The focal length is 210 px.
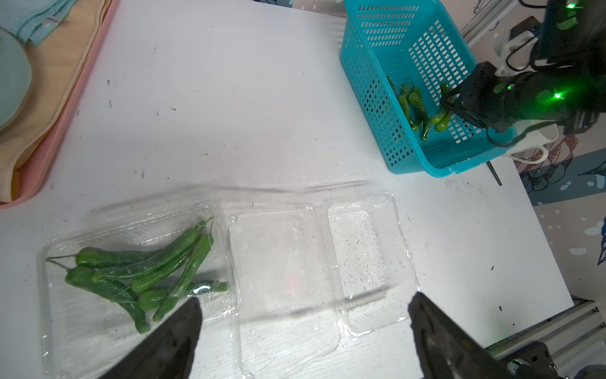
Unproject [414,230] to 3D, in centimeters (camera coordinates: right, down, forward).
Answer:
(21.6, 7.9, 40.5)

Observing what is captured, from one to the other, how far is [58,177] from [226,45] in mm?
323

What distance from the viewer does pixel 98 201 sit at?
27.9 cm

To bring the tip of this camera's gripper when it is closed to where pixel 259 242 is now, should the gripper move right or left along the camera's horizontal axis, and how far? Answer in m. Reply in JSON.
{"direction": "left", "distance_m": 0.064}

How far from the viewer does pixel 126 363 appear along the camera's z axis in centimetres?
6.1

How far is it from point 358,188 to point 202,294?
0.965 ft

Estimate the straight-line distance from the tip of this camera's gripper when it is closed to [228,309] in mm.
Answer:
239

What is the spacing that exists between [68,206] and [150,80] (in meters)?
0.206

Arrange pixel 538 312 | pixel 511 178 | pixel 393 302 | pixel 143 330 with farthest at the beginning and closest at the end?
pixel 511 178, pixel 538 312, pixel 393 302, pixel 143 330

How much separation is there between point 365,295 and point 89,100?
1.648ft

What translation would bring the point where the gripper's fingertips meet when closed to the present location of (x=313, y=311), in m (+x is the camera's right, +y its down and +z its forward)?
(0.017, 0.123, 0.219)

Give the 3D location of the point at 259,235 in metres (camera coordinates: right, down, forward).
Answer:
(-0.064, 0.071, 0.323)

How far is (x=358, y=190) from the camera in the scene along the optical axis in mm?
395

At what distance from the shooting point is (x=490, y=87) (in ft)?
1.035

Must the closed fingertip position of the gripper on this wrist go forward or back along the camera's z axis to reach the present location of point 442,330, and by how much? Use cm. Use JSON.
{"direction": "back", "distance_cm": 2.2}

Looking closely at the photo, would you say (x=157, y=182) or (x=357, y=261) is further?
(x=357, y=261)

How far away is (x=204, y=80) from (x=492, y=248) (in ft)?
2.129

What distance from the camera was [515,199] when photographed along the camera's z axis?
510 mm

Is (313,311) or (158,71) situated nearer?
(313,311)

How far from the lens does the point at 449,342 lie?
7.0cm

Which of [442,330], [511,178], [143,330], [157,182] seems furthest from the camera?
[511,178]

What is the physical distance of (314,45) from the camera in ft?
1.539

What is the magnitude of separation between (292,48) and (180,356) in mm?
495

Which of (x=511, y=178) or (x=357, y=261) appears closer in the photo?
(x=357, y=261)

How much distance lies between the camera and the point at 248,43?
421mm

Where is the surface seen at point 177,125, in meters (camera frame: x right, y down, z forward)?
(-0.197, -0.090, 0.336)

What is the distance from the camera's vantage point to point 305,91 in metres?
0.425
